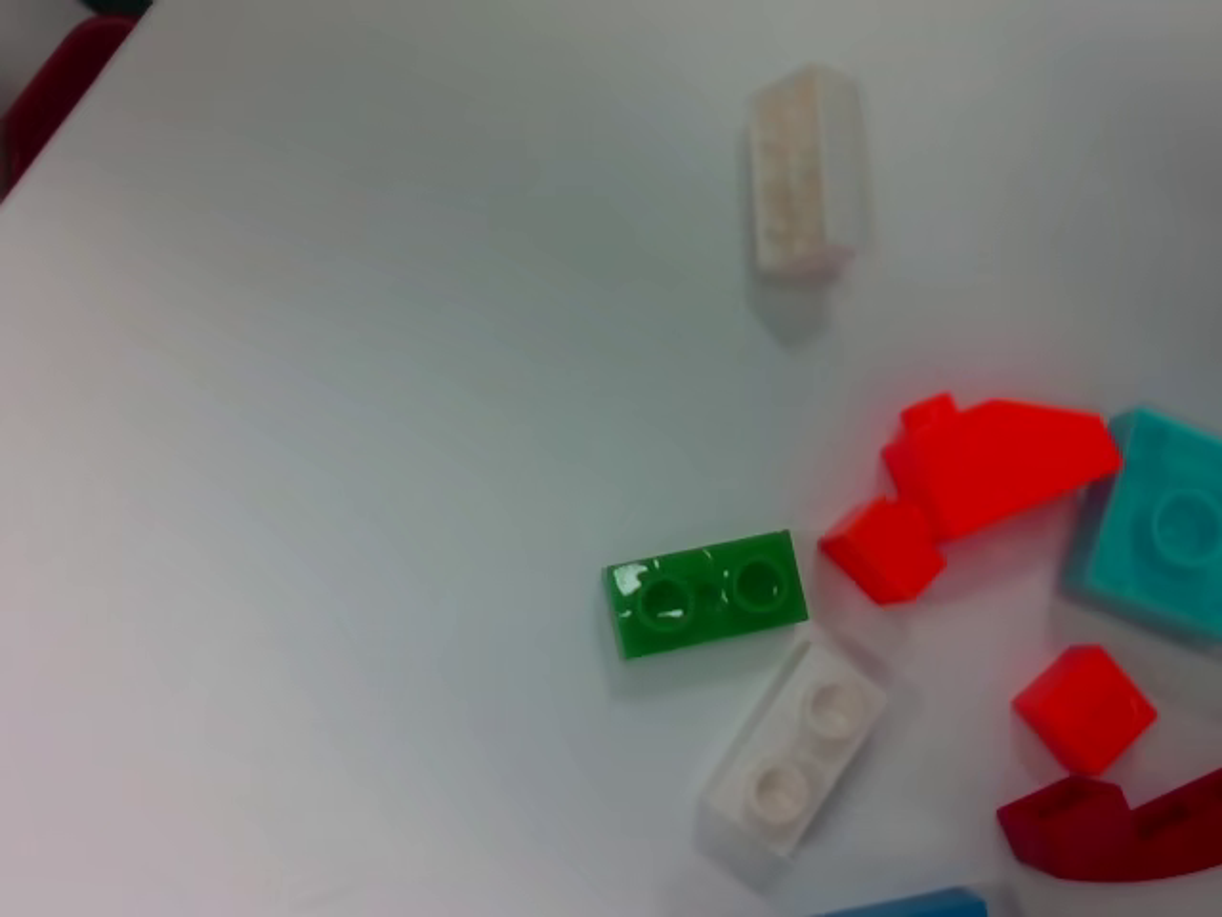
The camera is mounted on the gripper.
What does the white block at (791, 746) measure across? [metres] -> 0.016
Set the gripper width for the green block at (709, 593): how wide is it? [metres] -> 0.015
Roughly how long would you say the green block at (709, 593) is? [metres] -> 0.031
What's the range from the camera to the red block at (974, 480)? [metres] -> 0.190
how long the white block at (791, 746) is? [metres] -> 0.032
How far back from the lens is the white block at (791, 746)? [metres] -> 0.185
